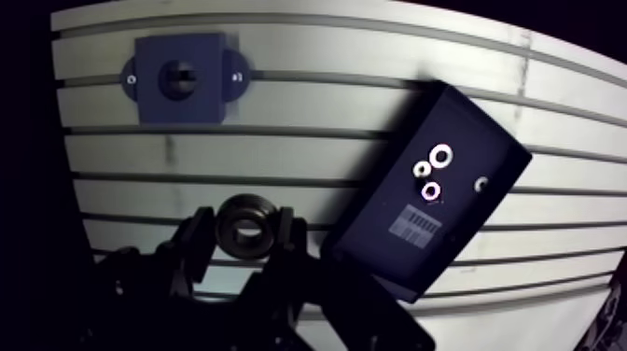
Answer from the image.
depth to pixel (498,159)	0.331 m
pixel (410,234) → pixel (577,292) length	0.359 m
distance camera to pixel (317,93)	0.305 m
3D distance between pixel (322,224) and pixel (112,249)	0.246 m
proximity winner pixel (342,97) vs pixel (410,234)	pixel (342,97)
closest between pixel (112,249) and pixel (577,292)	pixel (112,249)
